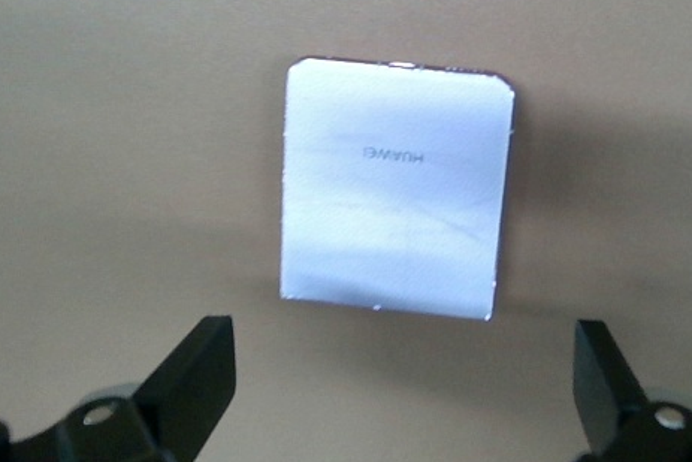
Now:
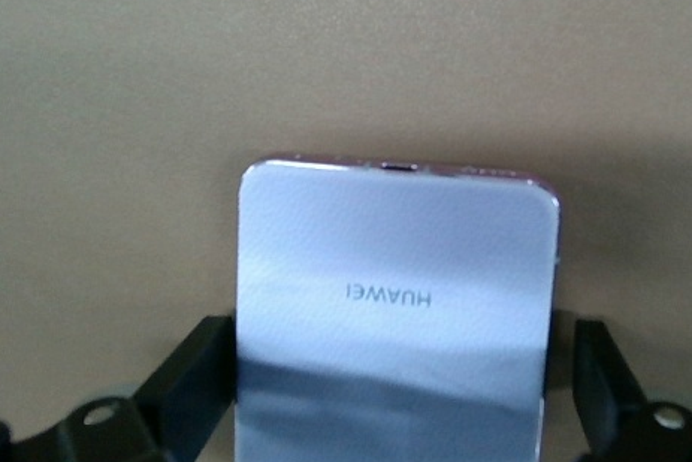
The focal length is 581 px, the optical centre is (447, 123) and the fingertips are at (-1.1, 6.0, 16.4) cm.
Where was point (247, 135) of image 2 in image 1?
[289, 44]
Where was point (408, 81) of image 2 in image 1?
[408, 5]
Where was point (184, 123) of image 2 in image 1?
[241, 33]
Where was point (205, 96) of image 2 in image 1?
[257, 14]
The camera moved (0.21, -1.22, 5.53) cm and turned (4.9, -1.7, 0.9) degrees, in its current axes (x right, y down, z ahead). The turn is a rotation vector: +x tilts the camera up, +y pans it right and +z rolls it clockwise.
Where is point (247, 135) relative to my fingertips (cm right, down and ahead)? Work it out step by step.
Match in image 1: (289, 44)
Lens distortion: small
Corrected for the turn = (289, 44) rotated by (-4.9, 1.7, -0.9) degrees = (308, 97)
Shift in x = 308 - 247 = 61 px
Pixels from centre = 308 - 447 = -139 px
Depth = (focal length × move right - pixels from centre × move ahead) / shift = (581 × 0.21 - (-139) × 5.53) / 61 = (122.01 - (-768.67)) / 61 = 890.68 / 61 = 14.6 cm
Right of the camera = (x - centre x) × depth / focal length = (247 - 447) × 14.6 / 581 = -5.0 cm
Down from the camera = (y - centre y) × depth / focal length = (135 - 123) × 14.6 / 581 = 0.3 cm
Offset = (right, down, depth) - fingertips = (-5.0, 0.3, 14.6) - (-1.1, 6.0, 16.4) = (-3.9, -5.7, -1.8) cm
Would closing now pinch that exact spot? no
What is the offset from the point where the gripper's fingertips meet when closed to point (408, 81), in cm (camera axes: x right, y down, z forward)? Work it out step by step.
Match in image 1: (408, 5)
Lens distortion: small
Corrected for the turn = (408, 5) rotated by (-4.9, 1.7, -0.9) degrees = (424, 57)
Shift in y = 57 - 81 = -24 px
Pixels from centre = 57 - 123 = -66 px
Depth = (focal length × move down - pixels from centre × move ahead) / shift = (581 × (-1.22) - (-66) × 5.53) / (-24) = (-708.82 - (-364.98)) / (-24) = -343.84 / (-24) = 14.3 cm
Right of the camera = (x - centre x) × depth / focal length = (408 - 447) × 14.3 / 581 = -1.0 cm
Down from the camera = (y - centre y) × depth / focal length = (81 - 123) × 14.3 / 581 = -1.0 cm
Offset = (right, down, depth) - fingertips = (-1.0, -1.0, 14.3) - (-1.1, 6.0, 16.4) = (0.1, -7.0, -2.1) cm
Would closing now pinch that exact spot? no
